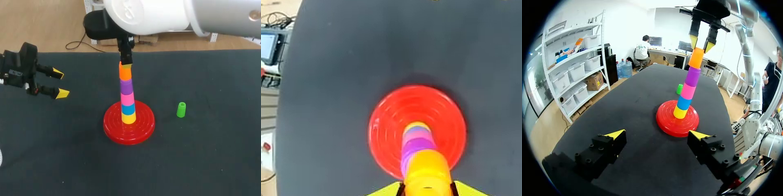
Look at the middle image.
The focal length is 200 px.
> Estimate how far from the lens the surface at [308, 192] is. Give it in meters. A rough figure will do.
0.38
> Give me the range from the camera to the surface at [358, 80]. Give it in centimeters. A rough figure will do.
37
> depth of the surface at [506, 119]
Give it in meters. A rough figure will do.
0.34
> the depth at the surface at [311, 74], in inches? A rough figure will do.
15
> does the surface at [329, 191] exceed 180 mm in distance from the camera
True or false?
true
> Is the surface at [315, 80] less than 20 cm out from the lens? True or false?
false
